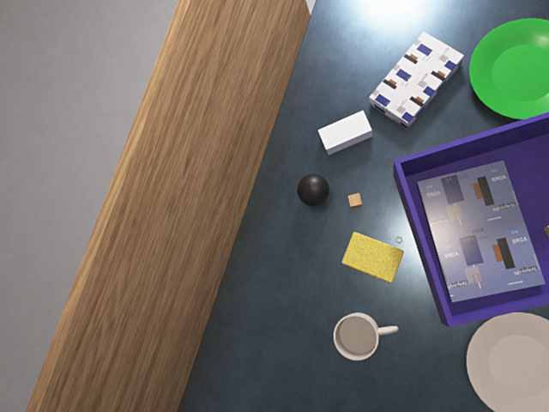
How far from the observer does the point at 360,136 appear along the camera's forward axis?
934 mm

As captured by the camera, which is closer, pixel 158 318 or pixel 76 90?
pixel 158 318

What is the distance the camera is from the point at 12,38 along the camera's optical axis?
2.316 meters

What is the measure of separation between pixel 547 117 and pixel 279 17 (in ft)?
2.065

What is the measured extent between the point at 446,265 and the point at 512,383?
0.231m

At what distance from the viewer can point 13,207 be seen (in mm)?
2115

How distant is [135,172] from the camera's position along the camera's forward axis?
2.382 ft

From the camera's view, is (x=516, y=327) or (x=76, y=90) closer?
(x=516, y=327)

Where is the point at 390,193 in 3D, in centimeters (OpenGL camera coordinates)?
(23.7, 2.5, -92.8)

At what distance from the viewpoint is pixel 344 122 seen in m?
0.940

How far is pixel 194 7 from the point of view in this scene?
0.751m

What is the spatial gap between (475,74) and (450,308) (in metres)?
0.465

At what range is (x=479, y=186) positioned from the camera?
0.861 metres

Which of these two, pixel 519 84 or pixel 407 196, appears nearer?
pixel 407 196

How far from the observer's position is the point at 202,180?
0.951 m

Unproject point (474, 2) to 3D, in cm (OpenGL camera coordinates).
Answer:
(42.2, 42.9, -96.0)

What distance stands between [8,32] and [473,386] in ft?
8.506
